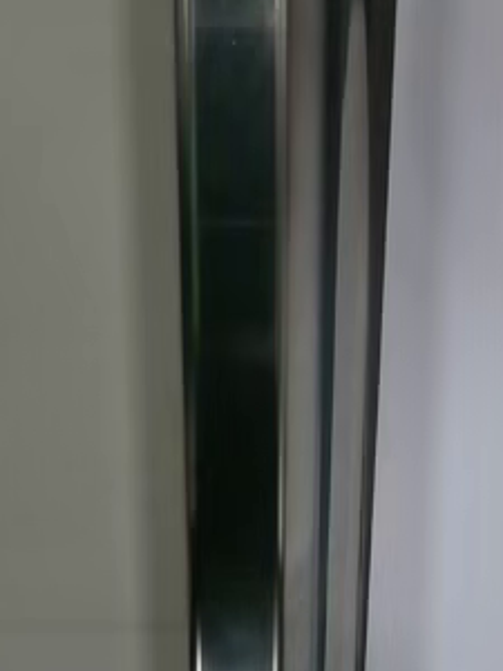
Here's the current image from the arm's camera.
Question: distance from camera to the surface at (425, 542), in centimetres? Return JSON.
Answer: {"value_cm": 13.2}

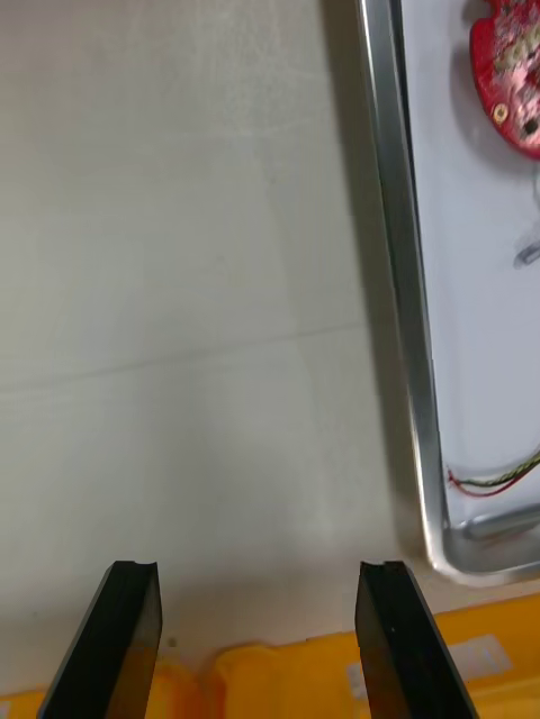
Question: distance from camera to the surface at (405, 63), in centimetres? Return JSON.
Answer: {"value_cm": 18.2}

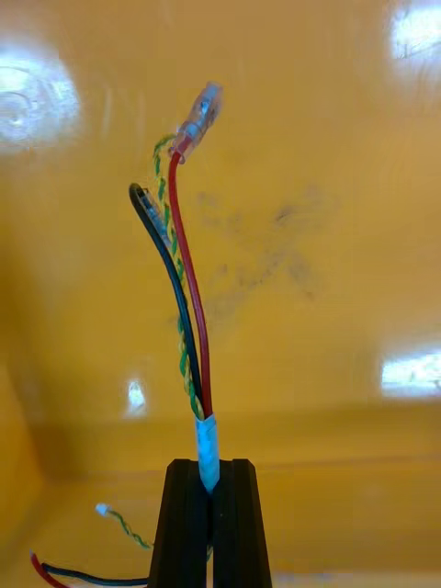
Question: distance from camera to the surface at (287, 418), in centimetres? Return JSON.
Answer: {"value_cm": 21.8}

